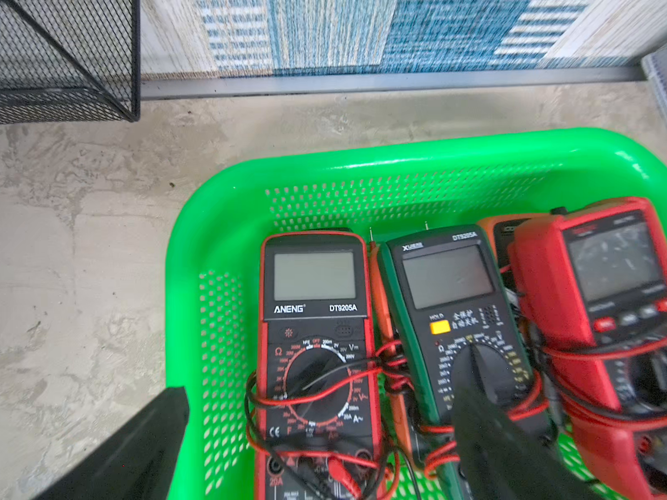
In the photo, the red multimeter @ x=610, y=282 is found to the right of the gripper.
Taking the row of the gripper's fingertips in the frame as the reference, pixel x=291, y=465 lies below it.
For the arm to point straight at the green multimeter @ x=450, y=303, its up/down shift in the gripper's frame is 4 cm down.
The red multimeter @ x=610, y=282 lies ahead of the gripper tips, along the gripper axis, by 8 cm.
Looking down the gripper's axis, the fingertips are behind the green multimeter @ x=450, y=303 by 9 cm.
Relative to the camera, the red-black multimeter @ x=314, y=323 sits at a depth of 20 cm.
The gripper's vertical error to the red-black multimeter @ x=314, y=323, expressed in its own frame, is 5 cm down.
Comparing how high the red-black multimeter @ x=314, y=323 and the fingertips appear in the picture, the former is higher.
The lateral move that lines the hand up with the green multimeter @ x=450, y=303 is 9 cm to the right.
